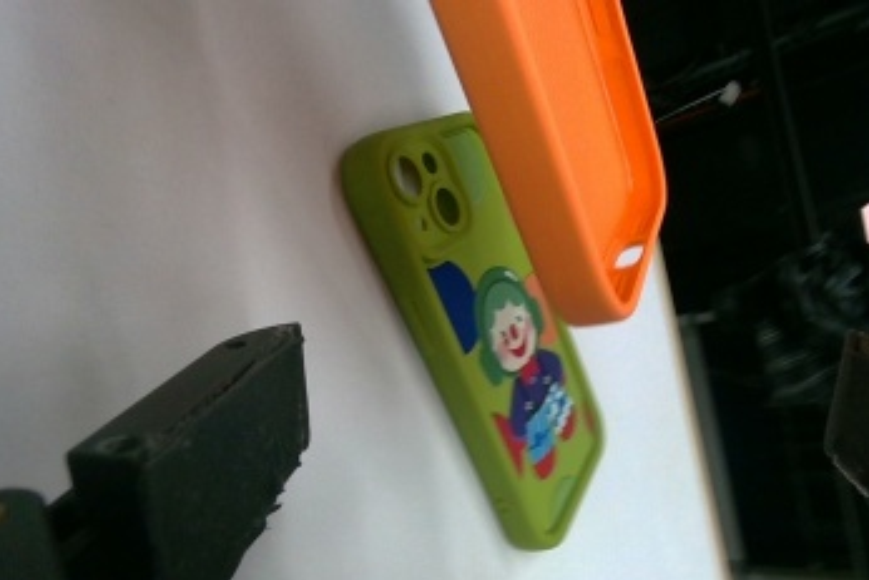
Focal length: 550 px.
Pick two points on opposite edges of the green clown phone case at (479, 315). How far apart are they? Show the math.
Real span ≈ 14.9 cm
Edge pixels: (395, 128), (571, 519)
Apparent span = √((571 - 395)² + (519 - 128)²) = 429 px
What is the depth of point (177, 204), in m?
0.112
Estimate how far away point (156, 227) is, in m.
0.108
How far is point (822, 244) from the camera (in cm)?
98.1
